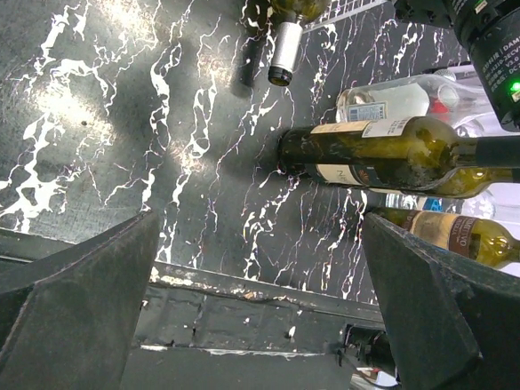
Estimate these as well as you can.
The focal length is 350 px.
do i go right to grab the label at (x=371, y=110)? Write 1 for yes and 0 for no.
1
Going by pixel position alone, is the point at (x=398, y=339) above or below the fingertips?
In the picture, the point at (x=398, y=339) is below the fingertips.
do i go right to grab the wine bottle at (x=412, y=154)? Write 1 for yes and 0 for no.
1
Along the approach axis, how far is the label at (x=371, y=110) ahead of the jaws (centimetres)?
The label at (x=371, y=110): 30.5 centimetres.
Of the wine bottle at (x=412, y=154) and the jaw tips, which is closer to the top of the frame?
The wine bottle at (x=412, y=154) is nearer the top of the frame than the jaw tips.
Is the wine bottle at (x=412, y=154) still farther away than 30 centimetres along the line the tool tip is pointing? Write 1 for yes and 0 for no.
0
